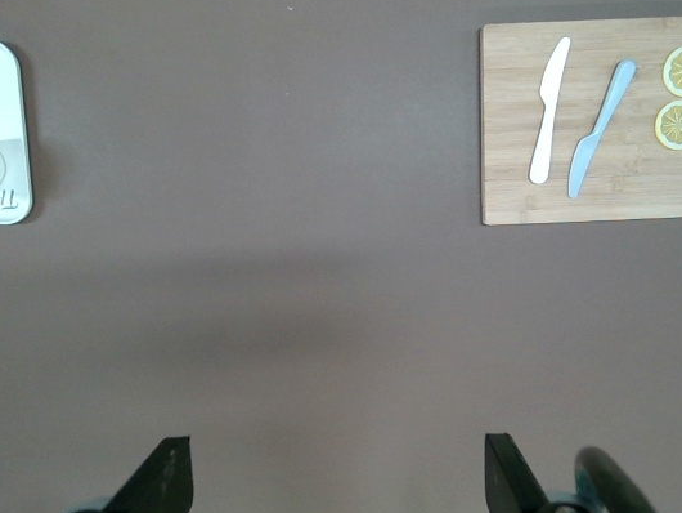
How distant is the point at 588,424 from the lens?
659 mm

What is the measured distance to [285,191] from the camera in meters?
0.635

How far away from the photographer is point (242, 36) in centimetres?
61.0

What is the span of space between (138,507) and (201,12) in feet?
2.022

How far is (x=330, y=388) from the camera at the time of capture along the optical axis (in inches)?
26.34

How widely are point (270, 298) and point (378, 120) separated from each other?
26.5 cm

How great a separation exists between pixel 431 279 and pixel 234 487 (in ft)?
1.306

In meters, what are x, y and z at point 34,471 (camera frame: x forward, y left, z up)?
(0.705, 0.423, -0.296)

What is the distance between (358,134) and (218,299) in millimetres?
278

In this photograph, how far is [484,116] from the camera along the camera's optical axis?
0.600m

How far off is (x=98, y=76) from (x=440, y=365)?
0.564m

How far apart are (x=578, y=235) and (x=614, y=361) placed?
181mm

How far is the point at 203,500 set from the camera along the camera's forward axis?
2.298 feet

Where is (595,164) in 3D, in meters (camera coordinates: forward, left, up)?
(0.599, -0.316, 0.114)

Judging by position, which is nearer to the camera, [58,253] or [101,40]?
[101,40]

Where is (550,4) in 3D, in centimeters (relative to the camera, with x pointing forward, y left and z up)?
(58.7, -25.3, 30.5)

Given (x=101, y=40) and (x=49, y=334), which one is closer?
(x=101, y=40)

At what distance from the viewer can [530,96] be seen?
593 mm

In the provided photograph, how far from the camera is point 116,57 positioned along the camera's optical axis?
621 millimetres

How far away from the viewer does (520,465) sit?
122mm
